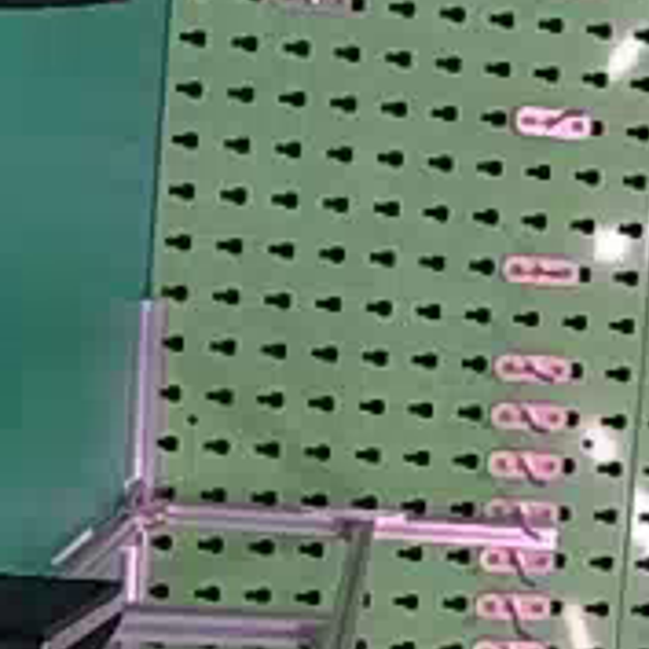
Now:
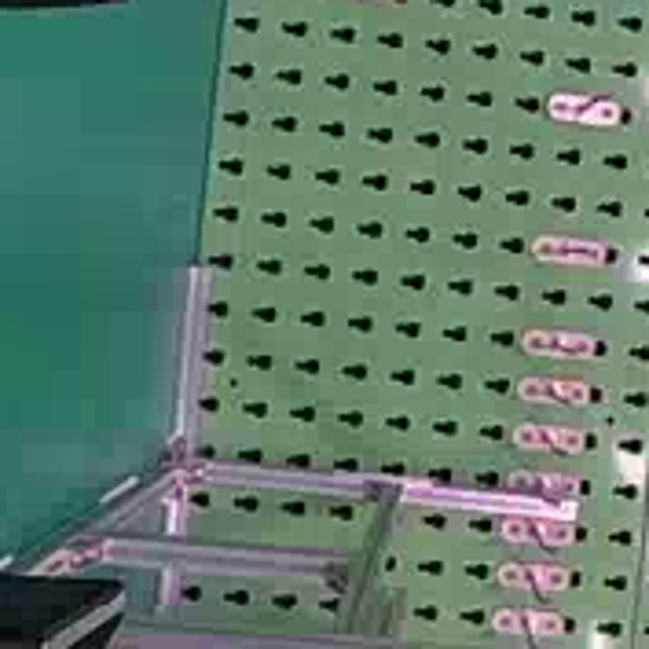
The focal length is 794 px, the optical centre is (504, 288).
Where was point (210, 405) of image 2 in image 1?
[169, 444]
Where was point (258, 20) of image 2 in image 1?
[206, 33]
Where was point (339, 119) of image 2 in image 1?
[295, 138]
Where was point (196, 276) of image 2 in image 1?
[149, 310]
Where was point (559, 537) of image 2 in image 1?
[539, 565]
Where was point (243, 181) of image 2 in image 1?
[195, 207]
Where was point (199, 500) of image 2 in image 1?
[161, 543]
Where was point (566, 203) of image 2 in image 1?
[536, 221]
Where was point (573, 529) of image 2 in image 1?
[554, 557]
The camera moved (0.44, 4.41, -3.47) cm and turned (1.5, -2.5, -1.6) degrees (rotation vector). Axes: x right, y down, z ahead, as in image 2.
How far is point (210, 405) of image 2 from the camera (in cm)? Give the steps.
Same point in image 1: (169, 444)
Lens distortion: small
With the camera's turn undone = (169, 444) rotated by (-1.5, 2.5, 1.6) degrees = (203, 454)
Disparity in y = 454 - 405 = 49 px
Pixels from centre = 454 - 288 = 166 px
Depth = (focal length × move down - pixels from centre × move ahead) / disparity = (794 × 4.41 - 166 × (-3.47)) / 49 = (3501.54 - (-576.02)) / 49 = 4077.56 / 49 = 83.2 cm
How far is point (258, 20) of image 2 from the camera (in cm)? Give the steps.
Same point in image 1: (206, 33)
Lens distortion: small
With the camera's turn undone = (206, 33) rotated by (-1.5, 2.5, 1.6) degrees = (254, 52)
Disparity in y = 52 - 20 = 32 px
Pixels from centre = 52 - 288 = -236 px
Depth = (focal length × move down - pixels from centre × move ahead) / disparity = (794 × 4.41 - (-236) × (-3.47)) / 32 = (3501.54 - 818.92) / 32 = 2682.62 / 32 = 83.8 cm
